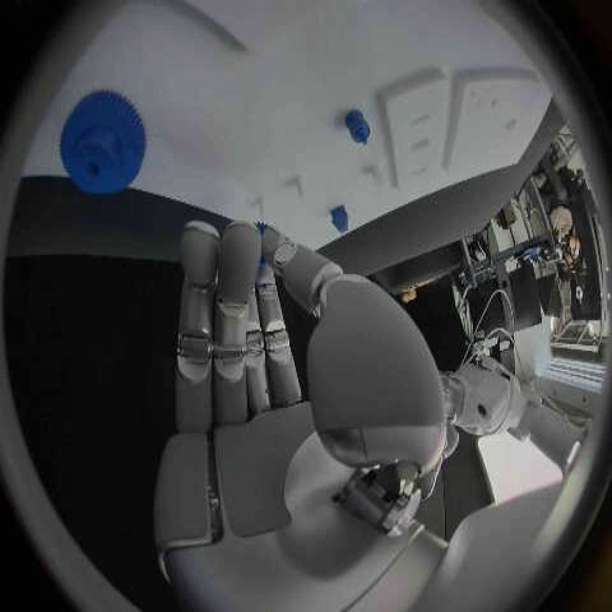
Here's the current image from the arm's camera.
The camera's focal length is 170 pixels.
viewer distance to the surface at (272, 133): 9.4cm
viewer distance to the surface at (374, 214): 22.6cm
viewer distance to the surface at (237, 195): 14.0cm
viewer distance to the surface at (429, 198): 19.9cm
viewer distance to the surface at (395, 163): 12.7cm
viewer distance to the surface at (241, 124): 8.2cm
